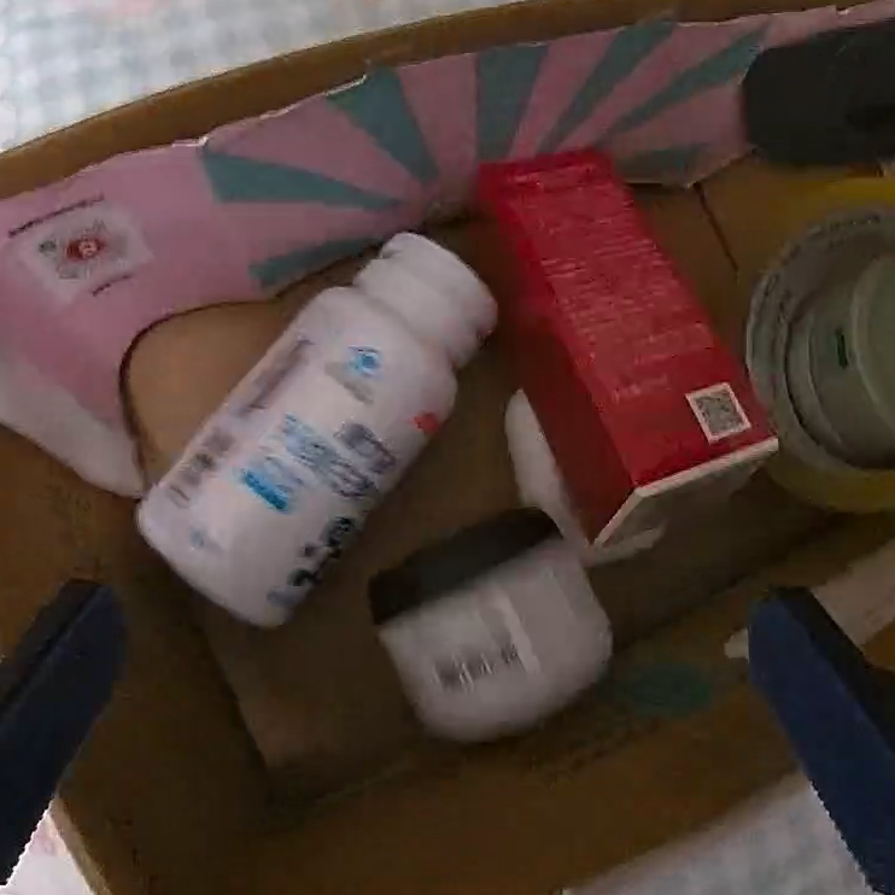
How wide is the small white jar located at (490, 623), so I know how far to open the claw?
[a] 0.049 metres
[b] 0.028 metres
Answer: [a] 0.049 metres
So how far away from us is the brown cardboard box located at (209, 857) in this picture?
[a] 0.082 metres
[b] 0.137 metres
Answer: [b] 0.137 metres
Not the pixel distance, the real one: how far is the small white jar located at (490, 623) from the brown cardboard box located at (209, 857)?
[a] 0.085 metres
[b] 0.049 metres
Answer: [a] 0.085 metres
